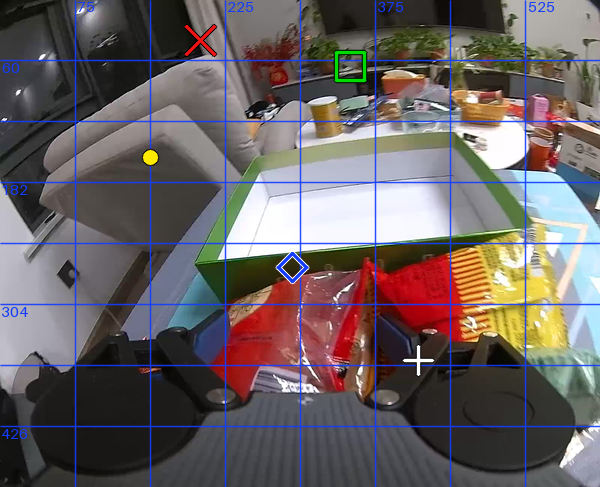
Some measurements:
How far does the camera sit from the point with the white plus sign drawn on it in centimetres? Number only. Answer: 7.3
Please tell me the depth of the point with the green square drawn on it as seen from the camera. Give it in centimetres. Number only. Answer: 189.2
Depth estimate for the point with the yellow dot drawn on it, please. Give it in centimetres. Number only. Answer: 39.7
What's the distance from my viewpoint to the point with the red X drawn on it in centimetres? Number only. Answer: 157.7
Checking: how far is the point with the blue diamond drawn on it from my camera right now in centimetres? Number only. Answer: 20.5
